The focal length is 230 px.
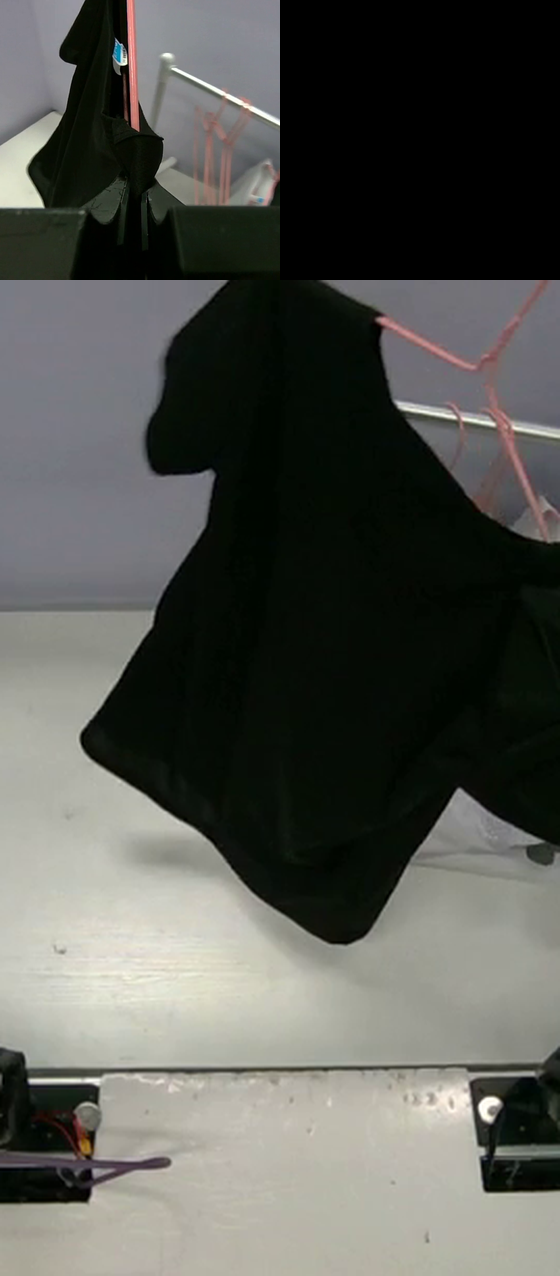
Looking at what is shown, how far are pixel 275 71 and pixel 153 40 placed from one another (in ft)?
1.116

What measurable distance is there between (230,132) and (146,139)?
66.9 centimetres

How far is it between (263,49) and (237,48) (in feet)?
0.197

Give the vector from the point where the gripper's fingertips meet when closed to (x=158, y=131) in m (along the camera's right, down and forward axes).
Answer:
(0.072, -0.052, 0.727)

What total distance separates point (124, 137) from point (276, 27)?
57.1cm

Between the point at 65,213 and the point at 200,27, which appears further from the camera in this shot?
the point at 200,27

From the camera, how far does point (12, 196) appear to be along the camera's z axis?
2.432 feet

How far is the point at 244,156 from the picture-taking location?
2.476ft

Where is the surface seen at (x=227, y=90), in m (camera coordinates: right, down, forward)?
(0.249, -0.142, 0.654)

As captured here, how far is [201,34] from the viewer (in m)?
0.601

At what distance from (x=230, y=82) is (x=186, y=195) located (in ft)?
1.322

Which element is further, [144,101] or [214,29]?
[144,101]

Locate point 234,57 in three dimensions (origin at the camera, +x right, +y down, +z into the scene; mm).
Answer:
(245, -214, 596)

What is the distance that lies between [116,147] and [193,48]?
23.52 inches

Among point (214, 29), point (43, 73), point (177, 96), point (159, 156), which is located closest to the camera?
point (159, 156)

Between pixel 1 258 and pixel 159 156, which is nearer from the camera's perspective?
pixel 1 258

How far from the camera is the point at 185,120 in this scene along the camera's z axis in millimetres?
785

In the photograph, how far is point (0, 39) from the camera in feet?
2.497

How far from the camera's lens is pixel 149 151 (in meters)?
0.112

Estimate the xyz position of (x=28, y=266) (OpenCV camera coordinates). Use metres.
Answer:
(-0.014, 0.016, 0.029)

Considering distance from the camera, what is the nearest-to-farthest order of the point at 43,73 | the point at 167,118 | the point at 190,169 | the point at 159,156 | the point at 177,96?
the point at 159,156, the point at 177,96, the point at 167,118, the point at 190,169, the point at 43,73

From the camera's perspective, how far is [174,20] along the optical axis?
617 mm

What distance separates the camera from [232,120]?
2.288 ft

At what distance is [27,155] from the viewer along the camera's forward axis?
2.861 ft

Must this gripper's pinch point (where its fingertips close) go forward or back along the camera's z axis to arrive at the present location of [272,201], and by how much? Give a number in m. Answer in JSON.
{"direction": "forward", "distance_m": 0.337}

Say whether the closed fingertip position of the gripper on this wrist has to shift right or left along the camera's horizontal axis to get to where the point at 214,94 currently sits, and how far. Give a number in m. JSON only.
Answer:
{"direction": "right", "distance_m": 0.147}

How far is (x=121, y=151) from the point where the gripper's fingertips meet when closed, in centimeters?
3.7
